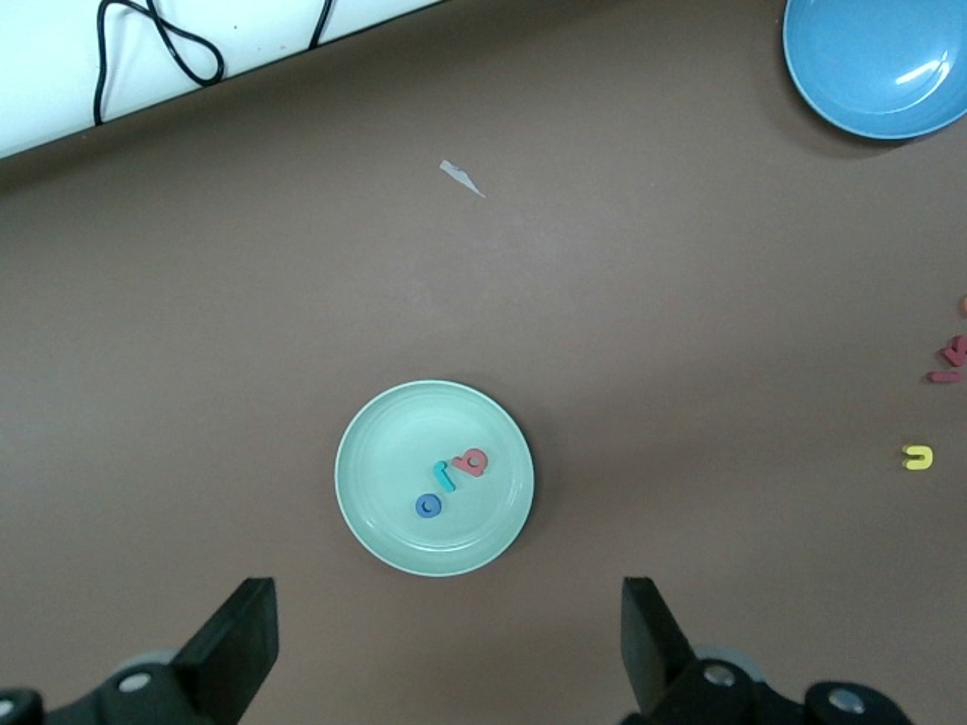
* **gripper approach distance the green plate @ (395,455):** 16.8 inches
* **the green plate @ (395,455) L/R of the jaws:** left
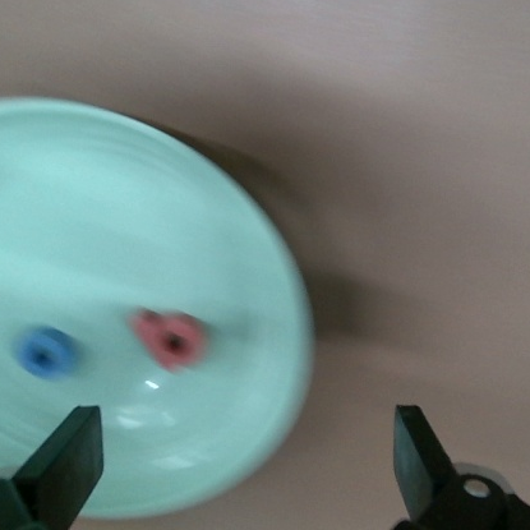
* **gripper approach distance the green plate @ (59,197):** 2.0 inches
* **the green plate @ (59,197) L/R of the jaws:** left
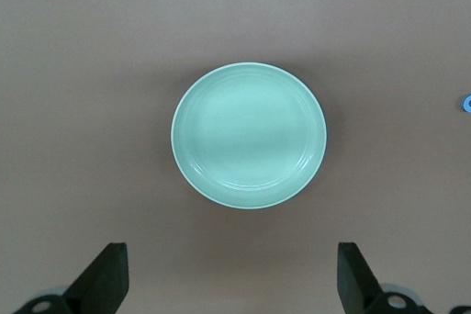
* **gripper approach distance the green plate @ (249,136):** 12.3 inches
